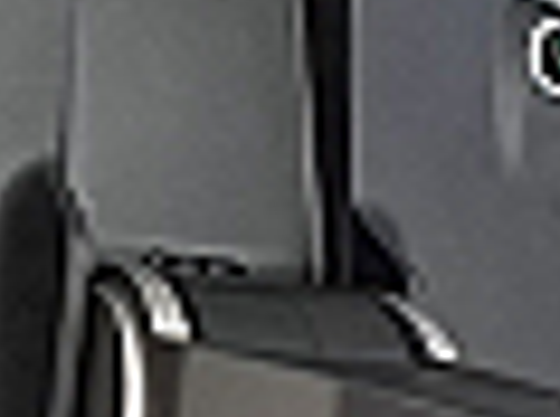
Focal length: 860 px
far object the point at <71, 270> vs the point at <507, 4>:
the point at <507, 4>
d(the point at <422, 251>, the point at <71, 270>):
26.3 cm
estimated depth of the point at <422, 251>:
58.5 cm
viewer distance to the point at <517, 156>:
64.8 cm
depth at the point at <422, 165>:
59.5 cm
